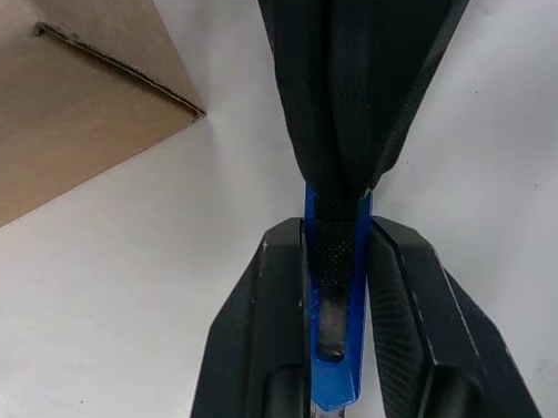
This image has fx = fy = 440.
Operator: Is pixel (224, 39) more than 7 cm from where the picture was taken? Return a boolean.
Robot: True
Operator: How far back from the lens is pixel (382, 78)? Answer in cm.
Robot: About 7.0 cm.
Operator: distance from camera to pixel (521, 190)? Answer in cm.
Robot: About 11.0 cm.
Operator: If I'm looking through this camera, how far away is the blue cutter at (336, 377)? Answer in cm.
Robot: About 9.9 cm.
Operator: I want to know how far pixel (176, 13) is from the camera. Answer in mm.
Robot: About 126 mm.
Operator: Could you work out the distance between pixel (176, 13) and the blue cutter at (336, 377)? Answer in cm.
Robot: About 10.7 cm.
